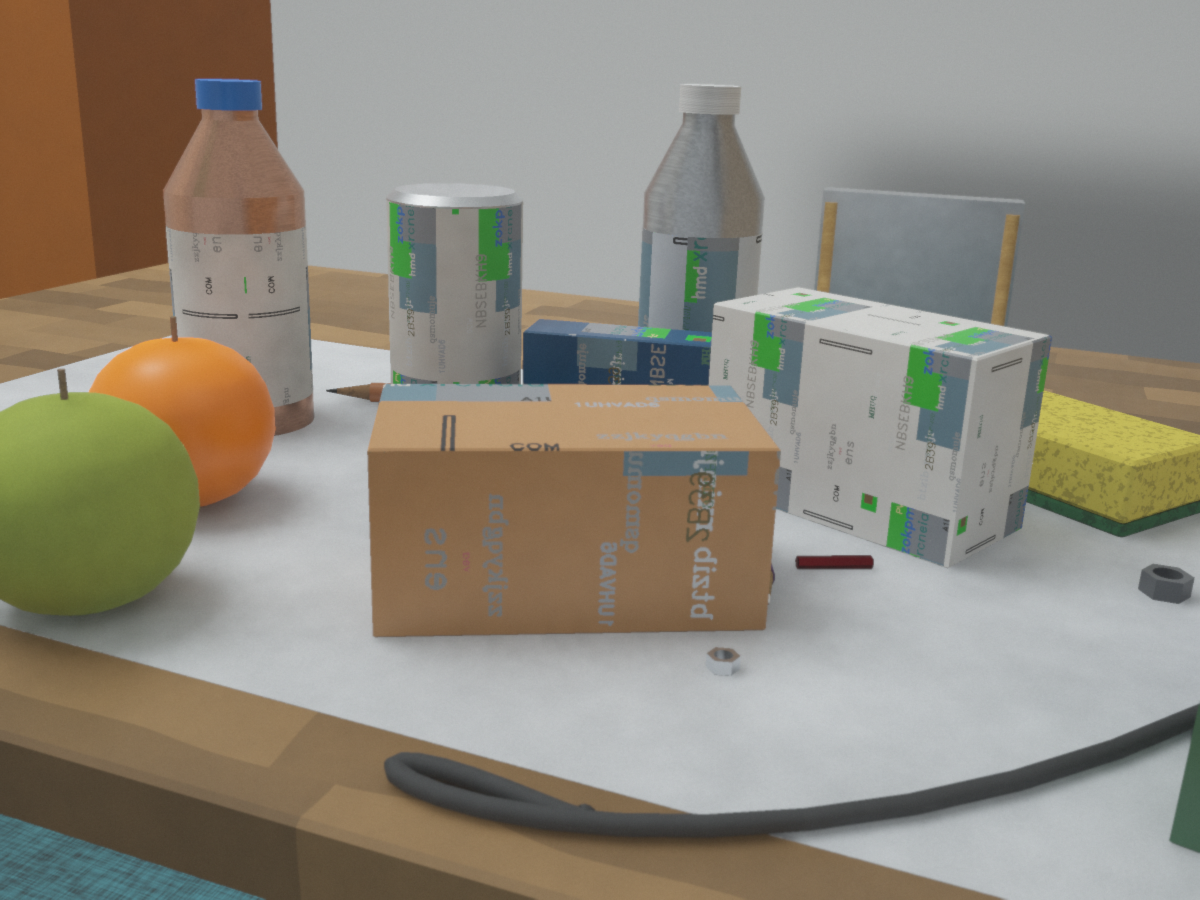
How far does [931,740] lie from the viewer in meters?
0.350

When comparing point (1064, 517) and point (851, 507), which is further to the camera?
point (1064, 517)

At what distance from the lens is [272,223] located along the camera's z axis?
0.567 m

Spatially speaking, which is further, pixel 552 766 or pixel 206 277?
pixel 206 277

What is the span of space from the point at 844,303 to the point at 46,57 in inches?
47.82

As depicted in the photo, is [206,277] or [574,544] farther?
[206,277]

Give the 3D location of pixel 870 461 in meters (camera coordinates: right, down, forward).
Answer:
(0.110, 0.005, 0.484)

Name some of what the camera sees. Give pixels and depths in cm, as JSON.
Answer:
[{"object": "can", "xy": [455, 284], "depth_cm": 56.1}]

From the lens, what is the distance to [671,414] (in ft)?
1.392

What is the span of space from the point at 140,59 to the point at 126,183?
15.4 cm

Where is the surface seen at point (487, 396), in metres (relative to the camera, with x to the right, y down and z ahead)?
(-0.041, -0.020, 0.438)

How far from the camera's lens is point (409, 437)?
15.33 inches

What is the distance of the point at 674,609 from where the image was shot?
40.6cm

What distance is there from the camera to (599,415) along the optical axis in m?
0.420

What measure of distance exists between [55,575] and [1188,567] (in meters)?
0.421

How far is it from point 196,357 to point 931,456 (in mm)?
294

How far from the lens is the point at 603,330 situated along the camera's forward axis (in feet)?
1.837

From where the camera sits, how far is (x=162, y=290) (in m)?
0.929
